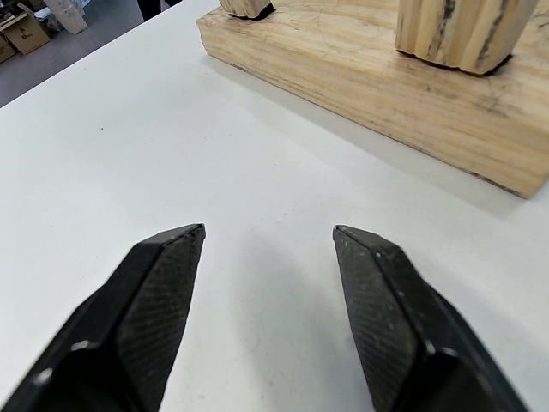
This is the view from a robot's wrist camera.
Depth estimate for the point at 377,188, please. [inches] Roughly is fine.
around 5 in
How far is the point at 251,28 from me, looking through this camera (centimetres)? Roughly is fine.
around 18 cm
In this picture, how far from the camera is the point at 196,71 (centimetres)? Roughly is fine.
around 23 cm
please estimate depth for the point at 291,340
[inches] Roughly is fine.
around 4 in
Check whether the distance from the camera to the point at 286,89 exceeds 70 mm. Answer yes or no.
yes
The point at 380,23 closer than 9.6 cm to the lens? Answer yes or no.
no
